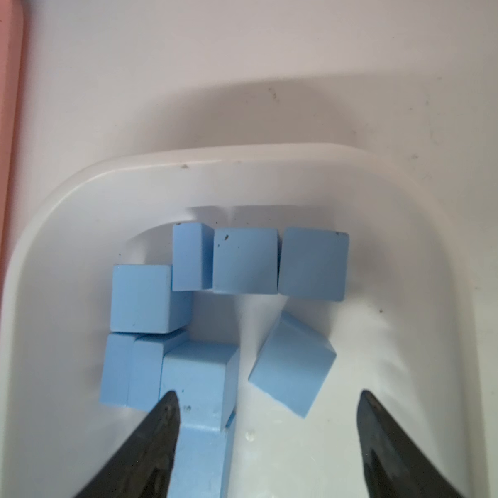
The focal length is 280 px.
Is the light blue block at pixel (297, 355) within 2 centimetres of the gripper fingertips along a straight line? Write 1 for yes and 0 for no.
0
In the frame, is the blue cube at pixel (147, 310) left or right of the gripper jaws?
left
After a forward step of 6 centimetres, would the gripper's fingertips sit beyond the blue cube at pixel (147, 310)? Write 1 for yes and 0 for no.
1
